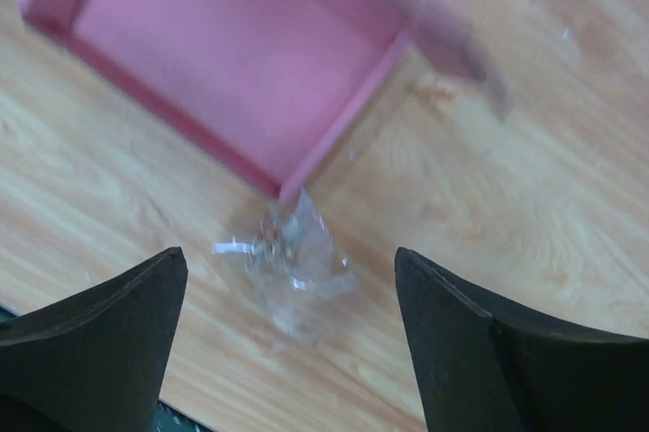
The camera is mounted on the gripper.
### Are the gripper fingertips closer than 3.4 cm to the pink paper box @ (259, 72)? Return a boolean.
false

